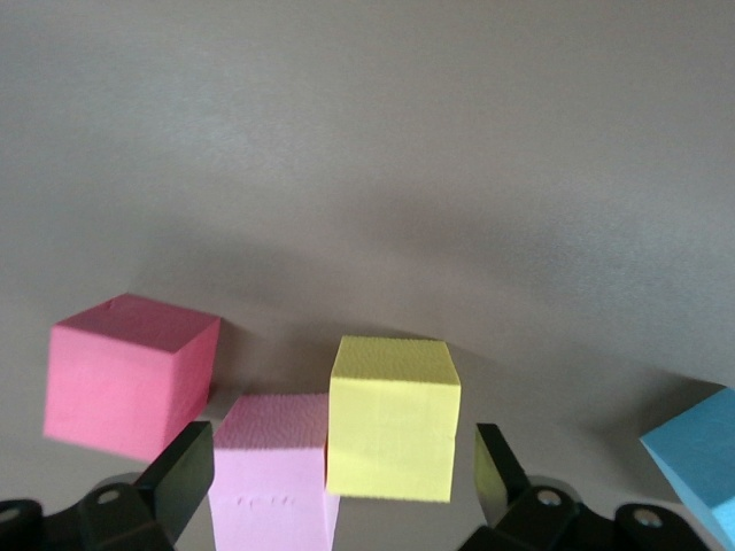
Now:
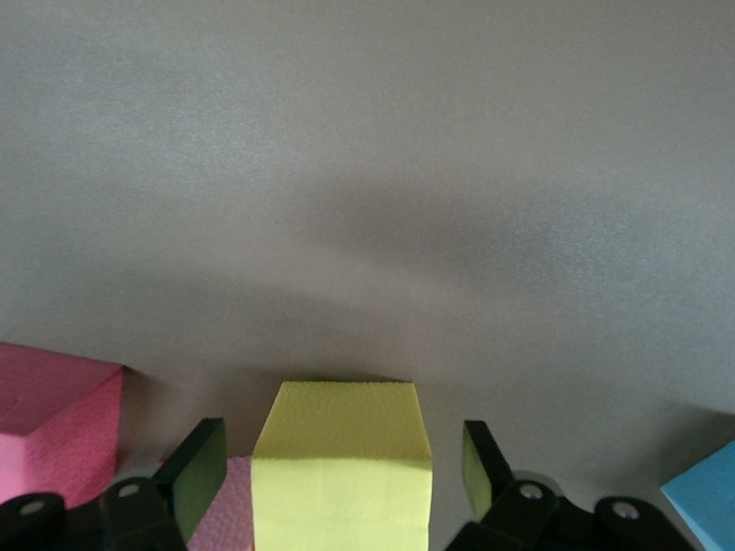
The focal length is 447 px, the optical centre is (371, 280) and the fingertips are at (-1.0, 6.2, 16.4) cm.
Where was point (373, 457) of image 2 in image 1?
[418, 382]
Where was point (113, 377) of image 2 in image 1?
[214, 325]
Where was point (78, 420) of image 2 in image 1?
[196, 352]
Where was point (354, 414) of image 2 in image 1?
[400, 358]
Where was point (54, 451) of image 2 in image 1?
[183, 371]
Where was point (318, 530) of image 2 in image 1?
[375, 435]
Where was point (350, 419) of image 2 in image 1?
[398, 360]
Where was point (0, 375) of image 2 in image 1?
[143, 315]
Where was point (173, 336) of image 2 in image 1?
[260, 297]
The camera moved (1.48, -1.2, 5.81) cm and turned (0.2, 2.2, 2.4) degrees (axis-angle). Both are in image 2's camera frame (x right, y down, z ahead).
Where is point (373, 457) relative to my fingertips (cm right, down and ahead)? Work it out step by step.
In image 1: (418, 382)
Lens distortion: small
With the camera's turn undone = (418, 382) rotated by (-0.2, -2.2, -2.4) degrees = (405, 382)
Disparity in y = 382 - 457 = -75 px
Pixels from centre = 382 - 280 = 102 px
Depth = (focal length × move down - pixels from centre × move ahead) / disparity = (447 × (-1.2) - 102 × 5.81) / (-75) = (-536.4 - 592.62) / (-75) = -1129.02 / (-75) = 15.1 cm
Right of the camera = (x - centre x) × depth / focal length = (373 - 371) × 15.1 / 447 = 0.1 cm
Down from the camera = (y - centre y) × depth / focal length = (457 - 280) × 15.1 / 447 = 6.0 cm
From the fingertips = (right, down, depth) - fingertips = (0.1, 6.0, 15.1) - (-1.0, 6.2, 16.4) = (1.1, -0.2, -1.3) cm
Would the fingertips close on that exact spot? yes
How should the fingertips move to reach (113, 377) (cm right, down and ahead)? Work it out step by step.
In image 1: (214, 325)
Lens distortion: small
With the camera's turn undone = (214, 325) rotated by (-0.2, -2.2, -2.4) degrees = (196, 334)
Disparity in x = 196 - 113 = 83 px
Pixels from centre = 196 - 371 = -175 px
Depth = (focal length × move right - pixels from centre × move ahead) / disparity = (447 × 1.48 - (-175) × 5.81) / 83 = (661.56 - (-1016.75)) / 83 = 1678.31 / 83 = 20.2 cm
Right of the camera = (x - centre x) × depth / focal length = (113 - 371) × 20.2 / 447 = -11.7 cm
Down from the camera = (y - centre y) × depth / focal length = (377 - 280) × 20.2 / 447 = 4.4 cm
From the fingertips = (right, down, depth) - fingertips = (-11.7, 4.4, 20.2) - (-1.0, 6.2, 16.4) = (-10.7, -1.8, 3.8) cm
Would the fingertips close on that exact spot? no
